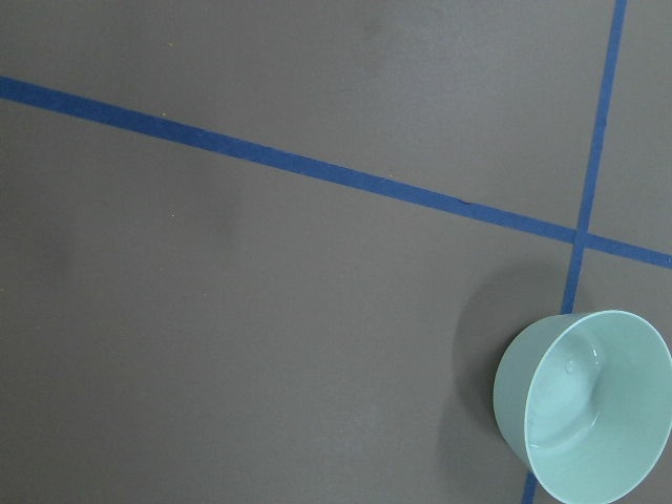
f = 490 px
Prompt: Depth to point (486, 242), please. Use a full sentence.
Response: The picture puts point (486, 242) at a depth of 0.308 metres.

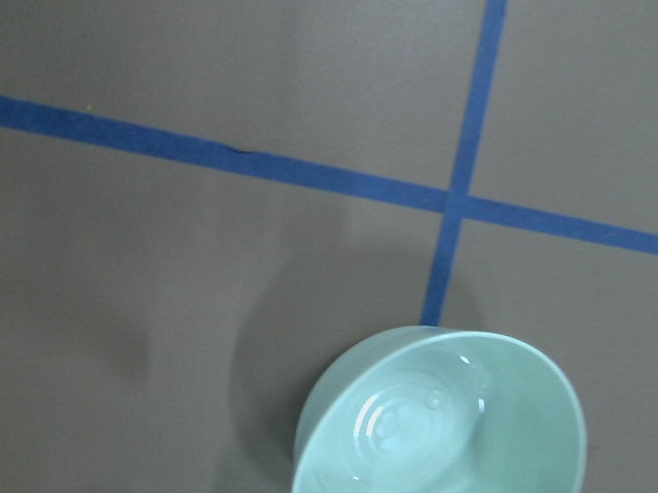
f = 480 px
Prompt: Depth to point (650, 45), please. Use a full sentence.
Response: The picture puts point (650, 45) at a depth of 0.216 metres.

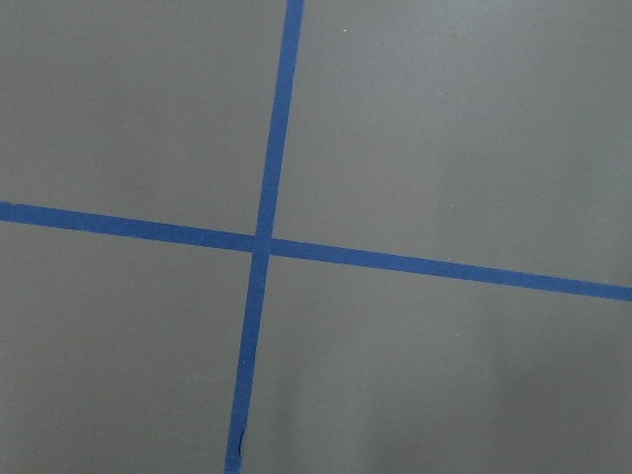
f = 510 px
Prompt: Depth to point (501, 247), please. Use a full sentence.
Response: The picture puts point (501, 247) at a depth of 0.344 metres.

